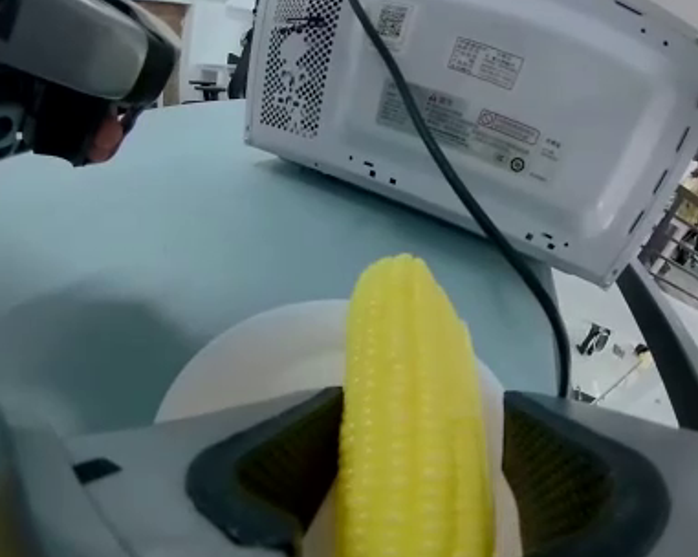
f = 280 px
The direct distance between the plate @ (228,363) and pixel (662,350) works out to 0.302 m.
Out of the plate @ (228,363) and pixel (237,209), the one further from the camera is pixel (237,209).
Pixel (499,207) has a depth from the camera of 0.187 m.
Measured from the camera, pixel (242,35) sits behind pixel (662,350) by 2.473 m.
